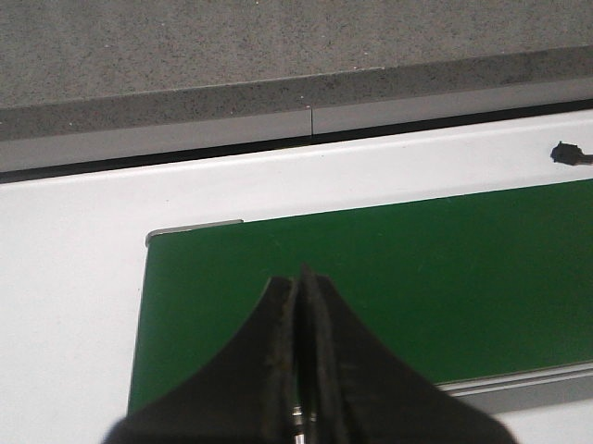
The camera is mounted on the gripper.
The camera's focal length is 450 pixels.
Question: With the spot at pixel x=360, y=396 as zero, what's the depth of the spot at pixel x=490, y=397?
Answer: about 24.4 centimetres

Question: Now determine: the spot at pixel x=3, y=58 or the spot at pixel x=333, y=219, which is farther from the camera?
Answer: the spot at pixel x=3, y=58

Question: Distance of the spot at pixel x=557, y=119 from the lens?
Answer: about 55.3 centimetres

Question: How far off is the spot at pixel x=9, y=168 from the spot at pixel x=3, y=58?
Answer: about 12.9 centimetres

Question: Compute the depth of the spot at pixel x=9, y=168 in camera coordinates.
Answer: about 52.4 centimetres

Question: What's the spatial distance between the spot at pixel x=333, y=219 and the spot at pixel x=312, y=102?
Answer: about 17.9 centimetres

